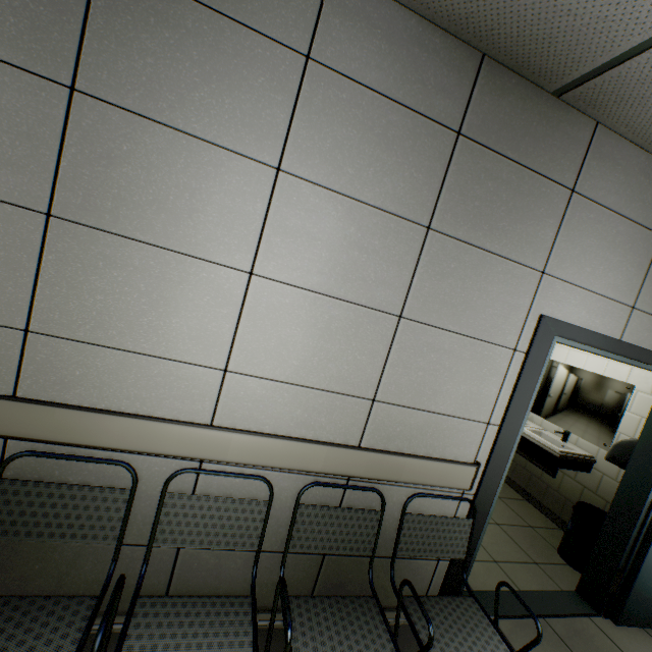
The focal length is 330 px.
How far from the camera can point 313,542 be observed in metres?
1.77

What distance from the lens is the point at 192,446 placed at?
1570 millimetres

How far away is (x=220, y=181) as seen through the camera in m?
1.43

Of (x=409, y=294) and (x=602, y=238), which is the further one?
(x=602, y=238)

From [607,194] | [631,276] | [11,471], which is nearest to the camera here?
[11,471]

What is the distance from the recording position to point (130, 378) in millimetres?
1489

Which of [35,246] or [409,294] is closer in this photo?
[35,246]

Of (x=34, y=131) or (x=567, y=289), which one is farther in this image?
(x=567, y=289)

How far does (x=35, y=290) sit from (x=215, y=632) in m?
1.61

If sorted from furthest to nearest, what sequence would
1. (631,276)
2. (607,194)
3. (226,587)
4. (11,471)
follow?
(631,276)
(607,194)
(226,587)
(11,471)

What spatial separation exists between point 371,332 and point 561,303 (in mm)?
1266

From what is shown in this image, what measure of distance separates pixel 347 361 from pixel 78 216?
1354 mm

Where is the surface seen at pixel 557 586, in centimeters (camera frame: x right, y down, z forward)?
(208, 234, 293)

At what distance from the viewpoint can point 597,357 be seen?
13.1 feet

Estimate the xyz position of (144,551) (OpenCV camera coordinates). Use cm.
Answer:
(-92, 114, 165)

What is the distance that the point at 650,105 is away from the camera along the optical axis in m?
1.62

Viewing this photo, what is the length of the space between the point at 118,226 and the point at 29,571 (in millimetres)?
1663

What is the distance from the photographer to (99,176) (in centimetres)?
132

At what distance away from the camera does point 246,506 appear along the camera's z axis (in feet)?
5.46

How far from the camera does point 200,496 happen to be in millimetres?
1601

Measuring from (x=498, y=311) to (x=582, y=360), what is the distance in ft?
10.6

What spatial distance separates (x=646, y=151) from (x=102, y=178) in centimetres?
295

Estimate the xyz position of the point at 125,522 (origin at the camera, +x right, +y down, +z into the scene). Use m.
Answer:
(-0.92, 0.90, 1.50)
